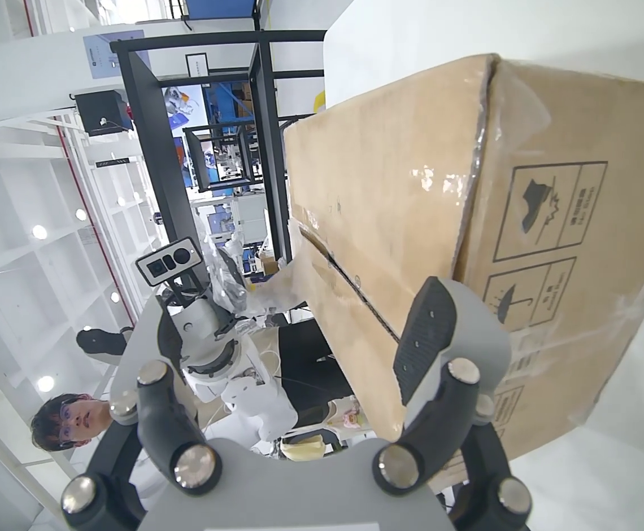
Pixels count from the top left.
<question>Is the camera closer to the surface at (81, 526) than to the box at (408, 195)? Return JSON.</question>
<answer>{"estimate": true}</answer>
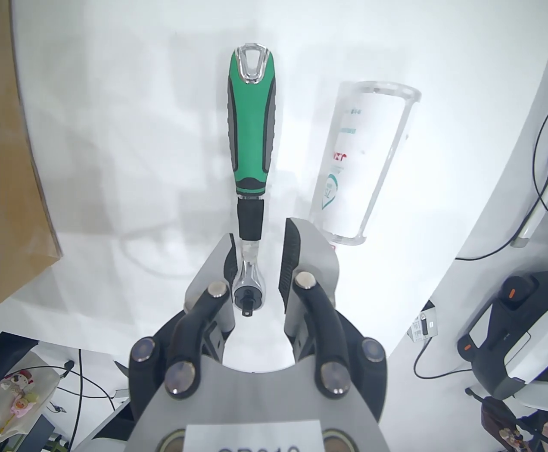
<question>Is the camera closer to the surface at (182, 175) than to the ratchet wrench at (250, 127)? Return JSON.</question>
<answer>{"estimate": false}</answer>
